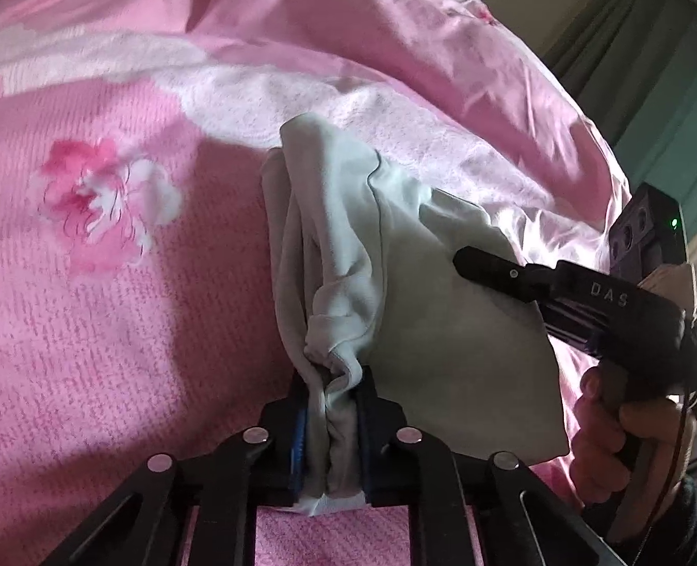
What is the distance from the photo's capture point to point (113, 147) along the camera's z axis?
0.10m

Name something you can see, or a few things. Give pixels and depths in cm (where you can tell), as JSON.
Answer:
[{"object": "pale mint-grey small garment", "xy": [360, 233]}, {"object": "pink flowered duvet", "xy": [77, 306], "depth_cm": 7.7}]

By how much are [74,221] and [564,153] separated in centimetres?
46.8

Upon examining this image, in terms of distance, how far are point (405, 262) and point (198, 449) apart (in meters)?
0.12

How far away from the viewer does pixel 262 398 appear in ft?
0.34

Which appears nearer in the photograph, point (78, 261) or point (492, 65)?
point (78, 261)

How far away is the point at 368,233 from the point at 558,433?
0.466ft

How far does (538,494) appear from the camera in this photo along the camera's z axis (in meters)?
0.05

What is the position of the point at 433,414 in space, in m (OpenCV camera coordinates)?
(0.037, 0.055, 0.124)

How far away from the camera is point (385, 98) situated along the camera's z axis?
0.23m

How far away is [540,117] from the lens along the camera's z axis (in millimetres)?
305

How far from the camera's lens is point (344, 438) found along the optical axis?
0.09m

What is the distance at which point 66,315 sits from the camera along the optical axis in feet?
0.24

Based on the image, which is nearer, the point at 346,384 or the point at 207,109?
the point at 346,384

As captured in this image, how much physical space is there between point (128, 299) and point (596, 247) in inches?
20.07

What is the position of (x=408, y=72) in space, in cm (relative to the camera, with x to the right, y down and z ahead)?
(6.6, -22.2, 27.9)

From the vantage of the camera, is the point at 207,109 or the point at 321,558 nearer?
the point at 321,558

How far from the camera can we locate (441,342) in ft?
0.46
